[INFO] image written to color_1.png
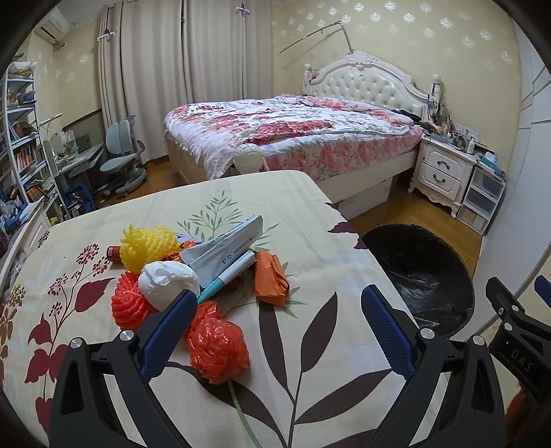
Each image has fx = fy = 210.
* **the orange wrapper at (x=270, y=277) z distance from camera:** 20.5 centimeters
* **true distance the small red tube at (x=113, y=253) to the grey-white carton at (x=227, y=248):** 18.6 centimeters
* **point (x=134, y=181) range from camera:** 187.6 centimeters
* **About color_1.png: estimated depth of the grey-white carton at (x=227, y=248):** 20.5 centimeters
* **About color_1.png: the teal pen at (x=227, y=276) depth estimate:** 19.3 centimeters
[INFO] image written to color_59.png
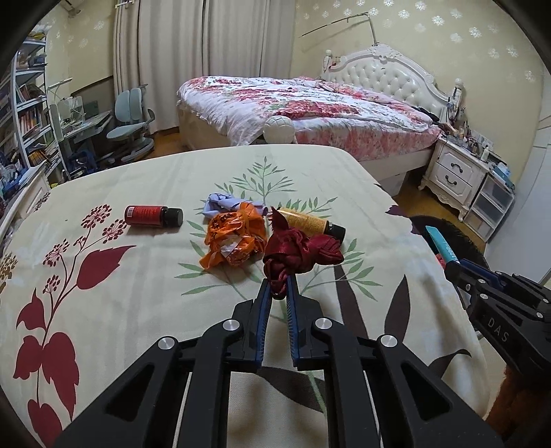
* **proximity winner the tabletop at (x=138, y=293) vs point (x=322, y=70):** The tabletop at (x=138, y=293)
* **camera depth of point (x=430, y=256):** 21.1 centimeters
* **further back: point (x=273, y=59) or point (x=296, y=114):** Point (x=273, y=59)
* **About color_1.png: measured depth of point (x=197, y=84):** 217.0 centimeters
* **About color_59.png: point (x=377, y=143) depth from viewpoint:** 88.8 centimeters
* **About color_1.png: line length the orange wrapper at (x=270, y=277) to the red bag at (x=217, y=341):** 8.8 centimeters
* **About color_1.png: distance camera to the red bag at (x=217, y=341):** 13.2 centimeters
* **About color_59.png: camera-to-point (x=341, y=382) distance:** 4.7 centimeters
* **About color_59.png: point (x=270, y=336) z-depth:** 13.9 centimeters
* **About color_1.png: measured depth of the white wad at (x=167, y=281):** 15.2 centimeters
